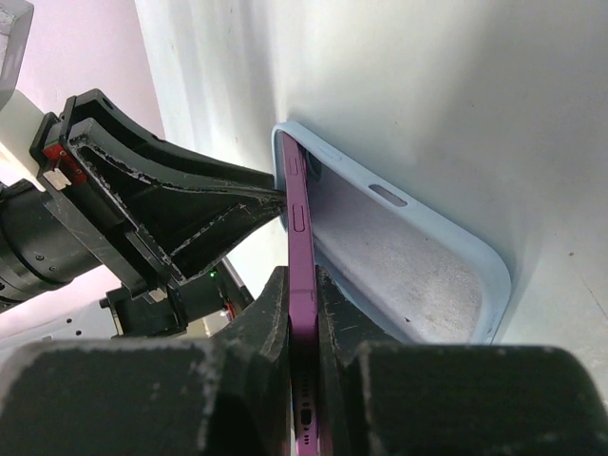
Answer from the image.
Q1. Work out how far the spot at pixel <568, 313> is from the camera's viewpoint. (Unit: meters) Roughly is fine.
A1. The camera is 0.11 meters from the spot at pixel <568, 313>.

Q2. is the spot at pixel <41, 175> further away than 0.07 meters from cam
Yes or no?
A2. Yes.

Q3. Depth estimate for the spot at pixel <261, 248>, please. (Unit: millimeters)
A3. Approximately 354 millimeters.

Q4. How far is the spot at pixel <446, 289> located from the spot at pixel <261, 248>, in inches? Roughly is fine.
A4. Looks like 9 inches.

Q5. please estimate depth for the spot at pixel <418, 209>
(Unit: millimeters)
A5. Somewhere near 145 millimeters.

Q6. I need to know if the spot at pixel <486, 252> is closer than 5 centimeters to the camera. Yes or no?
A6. No.

